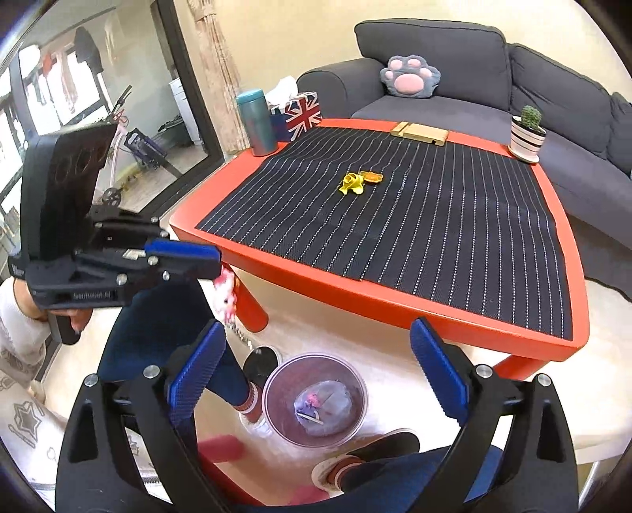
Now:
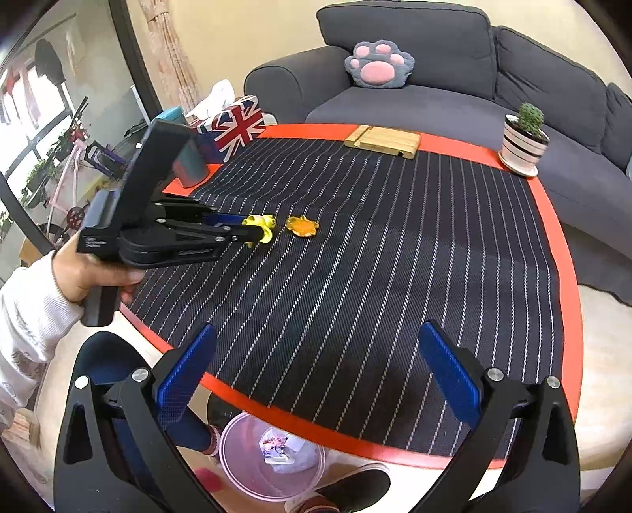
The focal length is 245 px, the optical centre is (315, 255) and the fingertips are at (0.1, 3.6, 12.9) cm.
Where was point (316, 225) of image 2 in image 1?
[381, 176]
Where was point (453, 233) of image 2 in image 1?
[475, 190]
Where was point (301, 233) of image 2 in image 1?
[370, 179]
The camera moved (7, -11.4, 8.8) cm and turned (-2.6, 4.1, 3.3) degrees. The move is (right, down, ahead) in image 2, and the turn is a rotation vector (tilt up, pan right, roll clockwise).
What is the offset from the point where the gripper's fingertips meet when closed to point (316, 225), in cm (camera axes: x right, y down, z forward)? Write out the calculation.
Same point in image 1: (381, 176)
Lens distortion: too large to triangulate
Depth ≈ 28.4 cm
Right of the camera = (x − centre x) × depth / focal length = (316 − 315) × 28.4 / 245 = 0.1 cm
Down from the camera = (y − centre y) × depth / focal length = (225 − 255) × 28.4 / 245 = -3.5 cm
Offset = (right, down, depth) − fingertips = (0.1, -3.5, 28.4) − (0.1, 3.6, 12.9) = (0.0, -7.1, 15.5) cm
Is that point where the fingertips would close? no
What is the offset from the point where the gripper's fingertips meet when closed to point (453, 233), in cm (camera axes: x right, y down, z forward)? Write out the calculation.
Same point in image 1: (475, 190)
Lens distortion: too large to triangulate
Depth ≈ 25.7 cm
Right of the camera ≈ 16.3 cm
Down from the camera ≈ -2.7 cm
Offset = (right, down, depth) − fingertips = (16.3, -2.7, 25.7) − (0.1, 3.6, 12.9) = (16.2, -6.3, 12.8) cm
Is that point where the fingertips would close? no
